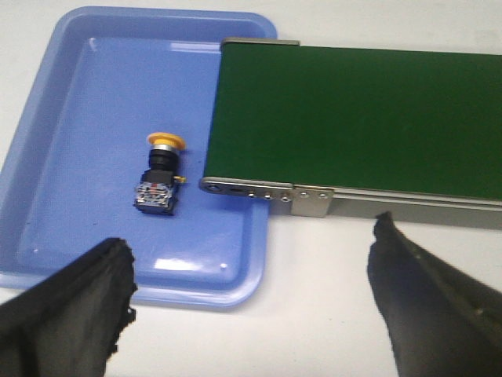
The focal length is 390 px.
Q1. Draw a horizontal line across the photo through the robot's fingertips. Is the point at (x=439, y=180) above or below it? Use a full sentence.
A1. In the photo, the point at (x=439, y=180) is above the robot's fingertips.

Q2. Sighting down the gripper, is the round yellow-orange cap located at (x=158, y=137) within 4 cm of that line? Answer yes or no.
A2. no

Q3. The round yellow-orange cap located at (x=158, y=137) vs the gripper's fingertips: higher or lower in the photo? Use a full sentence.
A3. In the photo, the round yellow-orange cap located at (x=158, y=137) appears higher than the gripper's fingertips.

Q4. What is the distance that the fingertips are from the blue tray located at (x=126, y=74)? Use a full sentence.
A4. The blue tray located at (x=126, y=74) is located 39.0 cm from the end effector's fingertips.

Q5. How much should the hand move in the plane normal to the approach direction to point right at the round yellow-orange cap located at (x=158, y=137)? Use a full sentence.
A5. To center the round yellow-orange cap located at (x=158, y=137) on the tool axis, the gripper moves 8.7 cm left and 2.8 cm down.

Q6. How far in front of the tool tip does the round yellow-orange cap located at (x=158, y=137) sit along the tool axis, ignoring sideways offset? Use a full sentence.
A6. Projected onto the approach axis, the distance from the fingertips to the round yellow-orange cap located at (x=158, y=137) comes to 26.7 cm.

